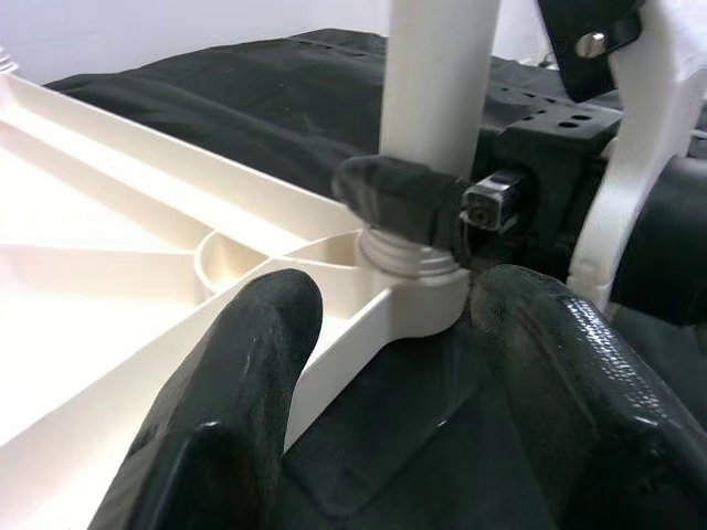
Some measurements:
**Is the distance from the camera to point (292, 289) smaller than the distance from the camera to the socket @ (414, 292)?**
Yes.

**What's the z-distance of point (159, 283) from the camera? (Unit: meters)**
0.187 meters.

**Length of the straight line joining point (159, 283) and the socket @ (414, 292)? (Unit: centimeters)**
10.6 centimeters.

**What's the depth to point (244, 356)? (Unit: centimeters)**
6.5 centimeters.

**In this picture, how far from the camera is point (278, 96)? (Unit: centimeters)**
40.2 centimeters.

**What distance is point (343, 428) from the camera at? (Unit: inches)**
6.1 inches.

